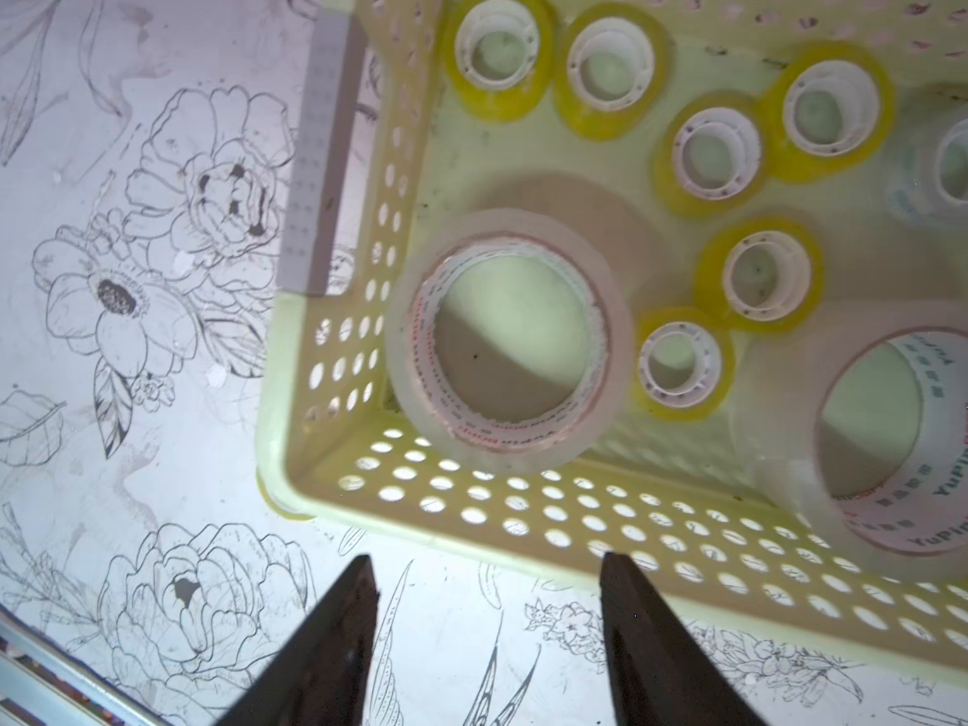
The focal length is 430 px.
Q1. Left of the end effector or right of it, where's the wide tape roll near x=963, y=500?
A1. right

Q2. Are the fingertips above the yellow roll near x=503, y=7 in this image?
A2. no

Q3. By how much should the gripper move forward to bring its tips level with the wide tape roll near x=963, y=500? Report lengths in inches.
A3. 2.7

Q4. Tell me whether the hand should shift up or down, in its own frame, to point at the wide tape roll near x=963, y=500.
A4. down

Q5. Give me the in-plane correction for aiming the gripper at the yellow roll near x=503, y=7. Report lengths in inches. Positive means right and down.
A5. +0.2, -4.9

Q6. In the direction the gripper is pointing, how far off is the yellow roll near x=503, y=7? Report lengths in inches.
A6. 6.5

